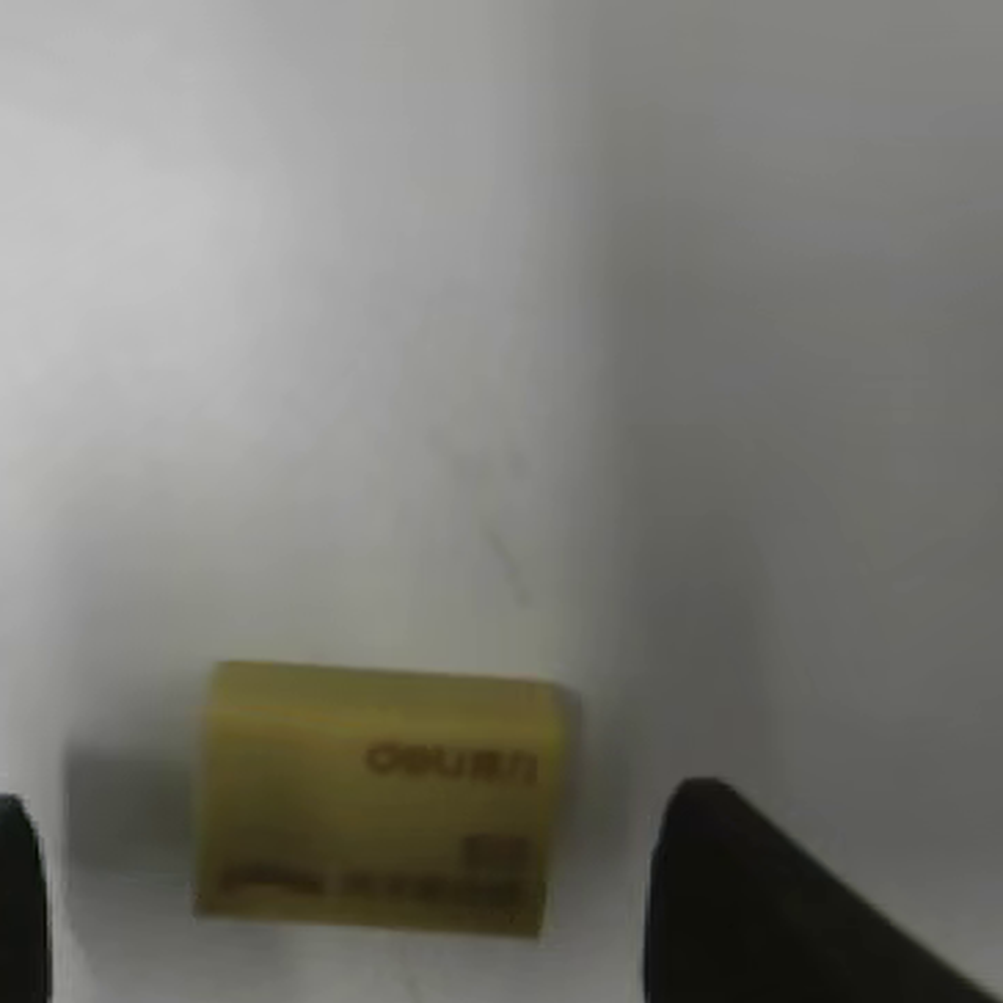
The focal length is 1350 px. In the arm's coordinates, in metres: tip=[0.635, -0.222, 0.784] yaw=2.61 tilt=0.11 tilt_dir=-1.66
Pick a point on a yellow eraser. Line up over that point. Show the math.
Yellow eraser: at (370, 797)
Going straight down, the gripper lands at: (353, 894)
Gap right in the picture ≈ 0.001 m
Gap up in the picture ≈ 0.011 m
Picture right, in the arm's axes = (cos(yaw), sin(yaw)) = (cos(2.61), sin(2.61)) = (-0.862, 0.507)
Picture up, in the arm's axes = (-sin(yaw), cos(yaw)) = (-0.507, -0.862)
Move = gap right × picture right + gap up × picture up = 0.001 × (-0.862, 0.507) + 0.011 × (-0.507, -0.862) = (-0.006, -0.009) m
Target = tip + move = (0.635, -0.222) + (-0.006, -0.009) = (0.629, -0.231) m
Length of the move = √((-0.006)² + (-0.009)²) = 0.011 m
Lined up to begin with (within 0.02 m)? 0.011 < 0.02, so yes
